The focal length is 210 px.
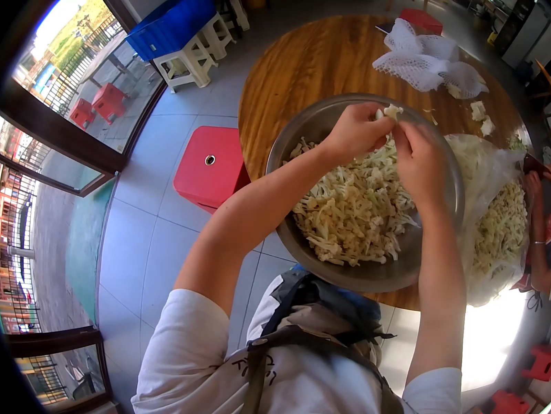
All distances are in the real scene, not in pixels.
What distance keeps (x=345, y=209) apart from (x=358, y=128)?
0.158 metres

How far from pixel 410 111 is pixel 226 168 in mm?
597

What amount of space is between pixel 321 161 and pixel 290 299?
34.1 centimetres

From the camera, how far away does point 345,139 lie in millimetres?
245

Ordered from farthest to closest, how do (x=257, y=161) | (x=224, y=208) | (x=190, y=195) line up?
(x=190, y=195) → (x=257, y=161) → (x=224, y=208)

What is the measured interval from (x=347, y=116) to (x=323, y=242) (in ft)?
0.618

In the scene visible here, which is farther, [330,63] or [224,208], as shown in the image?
[330,63]

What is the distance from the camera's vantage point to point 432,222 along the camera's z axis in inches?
8.35

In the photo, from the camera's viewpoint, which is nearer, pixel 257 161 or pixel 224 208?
pixel 224 208

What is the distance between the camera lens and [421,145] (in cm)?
19.8

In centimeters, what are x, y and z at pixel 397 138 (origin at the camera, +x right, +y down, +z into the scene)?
(16.2, -9.5, 24.0)

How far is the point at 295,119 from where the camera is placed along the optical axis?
0.348 m

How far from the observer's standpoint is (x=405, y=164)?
22.0cm

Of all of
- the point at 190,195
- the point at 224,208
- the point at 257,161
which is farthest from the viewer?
the point at 190,195

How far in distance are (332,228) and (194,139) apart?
2.262 ft

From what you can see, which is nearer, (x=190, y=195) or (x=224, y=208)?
(x=224, y=208)

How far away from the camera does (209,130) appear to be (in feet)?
2.559

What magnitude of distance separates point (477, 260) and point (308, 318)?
397 millimetres

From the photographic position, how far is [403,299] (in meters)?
0.339

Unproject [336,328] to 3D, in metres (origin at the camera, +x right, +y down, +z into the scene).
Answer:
(0.123, 0.258, 0.383)

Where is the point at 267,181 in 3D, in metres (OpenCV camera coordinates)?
(-0.011, -0.032, 0.267)

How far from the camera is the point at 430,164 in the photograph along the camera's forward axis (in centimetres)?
19.3

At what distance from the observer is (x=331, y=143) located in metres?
0.256
